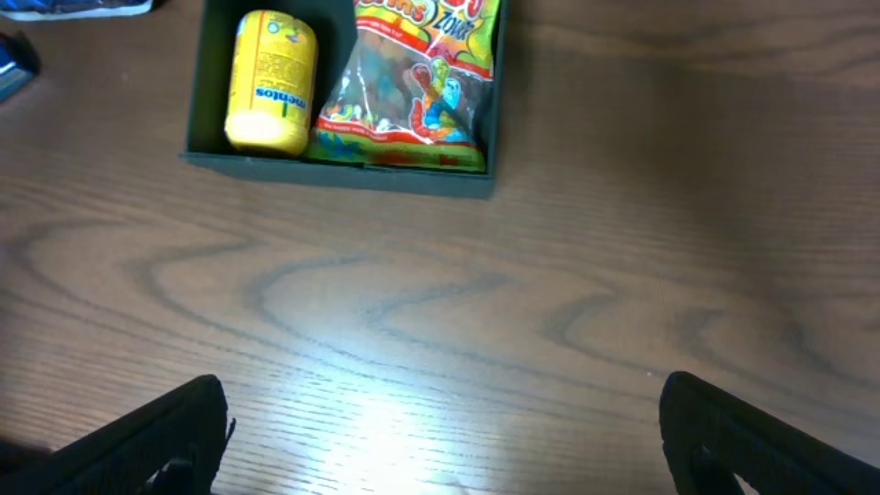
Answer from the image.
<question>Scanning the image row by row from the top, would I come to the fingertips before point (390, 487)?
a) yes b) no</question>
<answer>a) yes</answer>
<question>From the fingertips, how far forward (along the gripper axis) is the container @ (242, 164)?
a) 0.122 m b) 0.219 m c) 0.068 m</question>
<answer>b) 0.219 m</answer>
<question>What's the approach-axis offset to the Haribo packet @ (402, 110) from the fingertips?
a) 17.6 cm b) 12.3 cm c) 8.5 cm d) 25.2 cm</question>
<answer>d) 25.2 cm</answer>
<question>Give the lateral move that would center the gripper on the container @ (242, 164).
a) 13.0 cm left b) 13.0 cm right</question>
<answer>a) 13.0 cm left</answer>
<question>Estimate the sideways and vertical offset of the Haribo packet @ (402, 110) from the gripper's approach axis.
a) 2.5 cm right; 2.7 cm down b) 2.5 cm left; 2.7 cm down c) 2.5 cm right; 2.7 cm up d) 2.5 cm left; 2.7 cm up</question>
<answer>d) 2.5 cm left; 2.7 cm up</answer>
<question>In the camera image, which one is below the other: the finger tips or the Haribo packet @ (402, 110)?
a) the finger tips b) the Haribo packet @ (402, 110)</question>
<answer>a) the finger tips</answer>
